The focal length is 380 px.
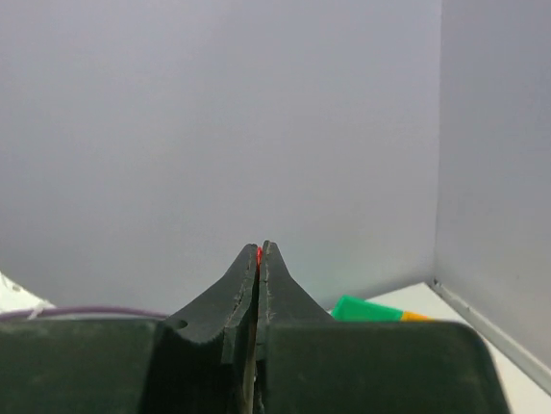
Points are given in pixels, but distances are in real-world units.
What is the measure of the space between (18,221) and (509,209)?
0.82 m

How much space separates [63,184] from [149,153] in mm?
146

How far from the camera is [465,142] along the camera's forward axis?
70.8cm

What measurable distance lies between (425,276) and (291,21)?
2.108 ft

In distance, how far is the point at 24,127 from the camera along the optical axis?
57.1 centimetres

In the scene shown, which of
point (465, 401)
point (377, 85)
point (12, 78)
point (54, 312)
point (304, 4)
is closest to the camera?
point (465, 401)

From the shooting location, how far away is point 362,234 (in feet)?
2.66

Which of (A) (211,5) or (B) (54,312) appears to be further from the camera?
(A) (211,5)

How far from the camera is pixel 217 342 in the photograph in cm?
4.5

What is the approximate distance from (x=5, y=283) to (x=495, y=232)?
732 millimetres

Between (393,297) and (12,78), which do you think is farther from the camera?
(393,297)

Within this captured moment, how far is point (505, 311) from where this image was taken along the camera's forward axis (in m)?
0.71

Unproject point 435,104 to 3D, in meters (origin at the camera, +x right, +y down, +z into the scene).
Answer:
(0.316, -0.203, 0.746)

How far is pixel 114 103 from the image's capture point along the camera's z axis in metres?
0.59

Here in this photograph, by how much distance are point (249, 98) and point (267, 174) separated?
0.14m

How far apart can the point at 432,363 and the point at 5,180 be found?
2.337ft

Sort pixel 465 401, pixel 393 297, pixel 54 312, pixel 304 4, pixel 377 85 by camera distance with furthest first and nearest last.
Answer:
pixel 393 297
pixel 377 85
pixel 304 4
pixel 54 312
pixel 465 401

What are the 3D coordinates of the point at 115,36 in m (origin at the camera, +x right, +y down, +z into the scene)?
(-0.239, -0.256, 0.562)

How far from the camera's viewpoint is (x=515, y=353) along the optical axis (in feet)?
2.23

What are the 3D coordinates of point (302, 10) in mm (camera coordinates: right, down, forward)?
(44, -322, 615)

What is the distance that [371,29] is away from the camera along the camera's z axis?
0.66 metres

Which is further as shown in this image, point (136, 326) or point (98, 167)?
point (98, 167)

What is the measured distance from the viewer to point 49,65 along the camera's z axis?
553 mm
